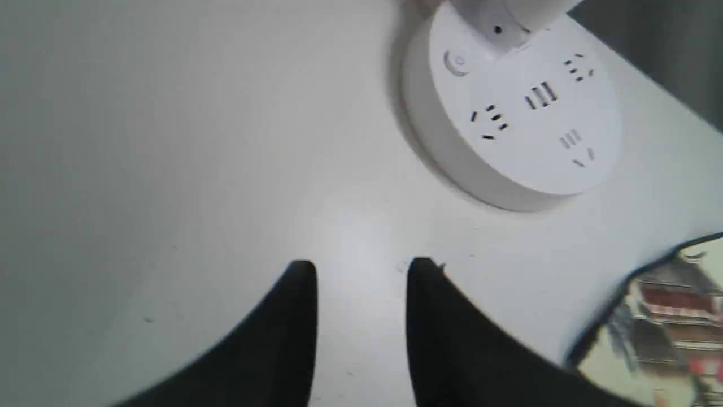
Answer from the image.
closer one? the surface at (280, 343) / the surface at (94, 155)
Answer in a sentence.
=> Of the surface at (280, 343) and the surface at (94, 155), the one in front from the camera's view is the surface at (280, 343).
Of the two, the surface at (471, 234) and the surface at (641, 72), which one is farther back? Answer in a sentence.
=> Between the surface at (641, 72) and the surface at (471, 234), the one that lies farther from the camera is the surface at (641, 72).
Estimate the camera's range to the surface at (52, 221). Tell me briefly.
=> The depth of the surface at (52, 221) is 8.2 inches.
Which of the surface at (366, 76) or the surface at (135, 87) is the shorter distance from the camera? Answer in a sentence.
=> In this photo, of the surface at (366, 76) and the surface at (135, 87), the one closer to the camera is the surface at (135, 87).
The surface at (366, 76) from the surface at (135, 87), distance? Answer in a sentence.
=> The straight-line distance between the surface at (366, 76) and the surface at (135, 87) is 4.9 inches.
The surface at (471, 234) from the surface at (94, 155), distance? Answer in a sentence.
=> Measured point to point, the surface at (471, 234) and the surface at (94, 155) are 7.7 inches apart.
